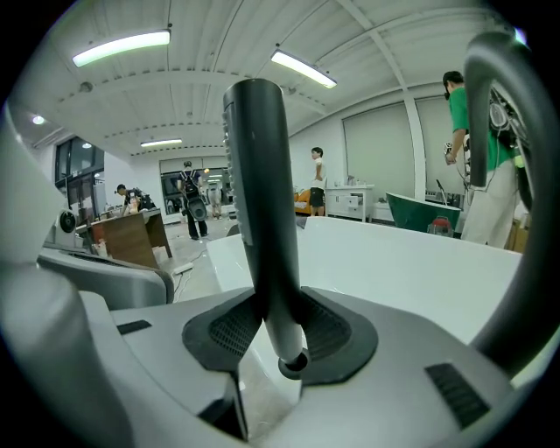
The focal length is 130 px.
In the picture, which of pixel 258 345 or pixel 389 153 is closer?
pixel 258 345

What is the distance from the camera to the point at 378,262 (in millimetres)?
568

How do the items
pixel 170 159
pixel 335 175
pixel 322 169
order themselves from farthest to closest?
pixel 170 159
pixel 335 175
pixel 322 169

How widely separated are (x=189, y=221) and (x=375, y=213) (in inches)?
152.93

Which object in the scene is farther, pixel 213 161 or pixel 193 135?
pixel 213 161

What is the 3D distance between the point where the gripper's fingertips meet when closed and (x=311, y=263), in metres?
0.727

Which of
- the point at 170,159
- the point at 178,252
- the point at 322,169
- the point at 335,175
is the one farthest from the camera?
the point at 170,159

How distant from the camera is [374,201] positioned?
2.576m

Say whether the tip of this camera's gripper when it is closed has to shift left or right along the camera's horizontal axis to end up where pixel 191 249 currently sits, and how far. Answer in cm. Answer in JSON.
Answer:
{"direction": "left", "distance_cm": 149.6}

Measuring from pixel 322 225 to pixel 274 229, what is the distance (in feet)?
2.657

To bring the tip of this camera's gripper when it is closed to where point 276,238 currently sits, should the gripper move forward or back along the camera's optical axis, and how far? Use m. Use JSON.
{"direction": "back", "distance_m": 0.039}

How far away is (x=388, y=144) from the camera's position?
2026mm

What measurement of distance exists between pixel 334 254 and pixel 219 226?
3.449m

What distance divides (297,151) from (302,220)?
4.072 metres

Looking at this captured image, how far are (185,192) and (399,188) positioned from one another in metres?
4.133

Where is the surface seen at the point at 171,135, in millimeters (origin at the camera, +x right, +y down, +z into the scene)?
(-3256, -2576, 2760)

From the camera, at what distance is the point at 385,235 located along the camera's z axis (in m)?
0.557

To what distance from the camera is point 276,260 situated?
69mm

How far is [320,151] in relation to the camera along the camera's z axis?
8.094ft

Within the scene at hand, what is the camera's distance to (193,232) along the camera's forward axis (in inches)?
95.75

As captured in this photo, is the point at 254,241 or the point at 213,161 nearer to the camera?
the point at 254,241

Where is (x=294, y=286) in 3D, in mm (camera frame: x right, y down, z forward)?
(7, 39, 75)

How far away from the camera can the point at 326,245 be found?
78.2 centimetres

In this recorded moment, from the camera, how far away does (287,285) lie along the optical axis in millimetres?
72

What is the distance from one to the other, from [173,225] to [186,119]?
362.8 cm

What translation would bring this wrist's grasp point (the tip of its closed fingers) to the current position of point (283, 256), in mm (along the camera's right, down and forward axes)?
(7, -35, -38)

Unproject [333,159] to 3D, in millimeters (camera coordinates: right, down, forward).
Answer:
(1353, -1656, 3142)
